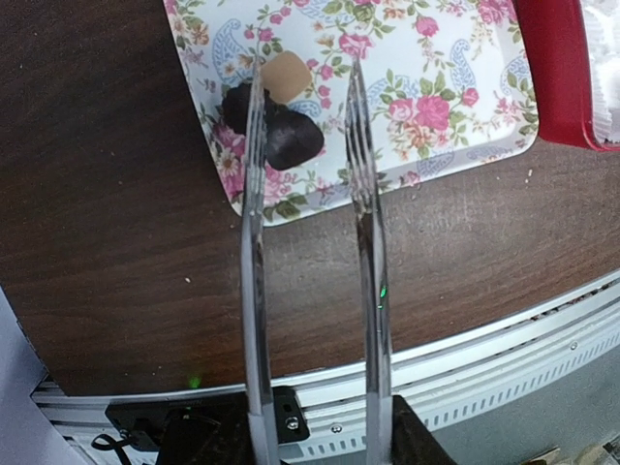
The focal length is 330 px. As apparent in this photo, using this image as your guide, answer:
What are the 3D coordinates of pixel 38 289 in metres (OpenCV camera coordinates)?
(-0.241, 0.041, 0.209)

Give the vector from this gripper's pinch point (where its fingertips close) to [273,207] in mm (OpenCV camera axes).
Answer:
(-28, -74, 105)

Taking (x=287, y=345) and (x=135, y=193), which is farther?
(x=287, y=345)

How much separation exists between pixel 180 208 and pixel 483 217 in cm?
21.3

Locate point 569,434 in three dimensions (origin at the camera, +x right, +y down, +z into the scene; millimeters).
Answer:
(414, 317, 363)

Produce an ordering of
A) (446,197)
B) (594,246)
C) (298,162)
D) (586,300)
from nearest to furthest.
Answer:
1. (298,162)
2. (446,197)
3. (594,246)
4. (586,300)

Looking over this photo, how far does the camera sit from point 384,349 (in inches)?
2.78

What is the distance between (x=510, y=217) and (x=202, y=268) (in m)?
0.230

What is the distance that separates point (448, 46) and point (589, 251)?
236mm

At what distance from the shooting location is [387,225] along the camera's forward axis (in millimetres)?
215

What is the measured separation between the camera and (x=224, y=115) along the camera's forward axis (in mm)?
165

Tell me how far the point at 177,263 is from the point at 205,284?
0.082 ft

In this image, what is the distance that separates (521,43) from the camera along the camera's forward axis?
16.0cm

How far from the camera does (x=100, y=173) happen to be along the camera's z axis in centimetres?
18.5

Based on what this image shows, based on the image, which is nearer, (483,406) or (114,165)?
(114,165)

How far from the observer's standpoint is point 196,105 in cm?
16.3

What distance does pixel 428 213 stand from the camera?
21.5 centimetres

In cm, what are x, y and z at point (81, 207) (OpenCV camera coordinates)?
(-16.9, -2.4, 19.1)

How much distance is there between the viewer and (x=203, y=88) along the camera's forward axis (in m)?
0.167

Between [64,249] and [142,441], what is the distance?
0.210m

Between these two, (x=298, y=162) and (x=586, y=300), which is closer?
(x=298, y=162)

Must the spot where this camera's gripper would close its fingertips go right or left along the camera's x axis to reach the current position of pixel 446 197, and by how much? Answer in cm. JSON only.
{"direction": "right", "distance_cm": 8.7}

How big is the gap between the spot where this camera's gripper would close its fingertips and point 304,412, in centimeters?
20.4

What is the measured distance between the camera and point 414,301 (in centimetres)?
23.9

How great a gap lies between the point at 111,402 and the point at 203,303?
0.173 metres

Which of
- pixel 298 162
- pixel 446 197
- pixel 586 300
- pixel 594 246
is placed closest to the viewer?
pixel 298 162

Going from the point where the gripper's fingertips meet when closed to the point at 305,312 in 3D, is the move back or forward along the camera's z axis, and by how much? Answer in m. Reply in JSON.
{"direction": "forward", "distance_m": 0.140}
